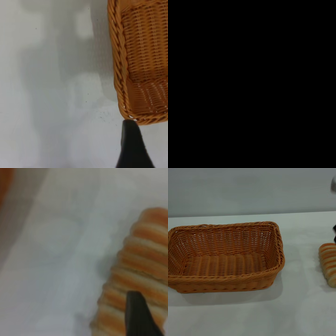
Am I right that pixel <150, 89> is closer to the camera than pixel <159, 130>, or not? Yes
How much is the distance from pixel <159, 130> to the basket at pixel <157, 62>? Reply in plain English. Estimated: 14.1cm.
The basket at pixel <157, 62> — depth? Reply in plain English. Estimated at 37.6cm.
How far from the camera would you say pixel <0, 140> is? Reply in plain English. About 39.6cm.
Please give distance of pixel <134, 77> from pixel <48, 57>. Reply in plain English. About 15.5cm, straight-line.
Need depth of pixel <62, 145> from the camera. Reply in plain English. Somewhere near 41.1cm.
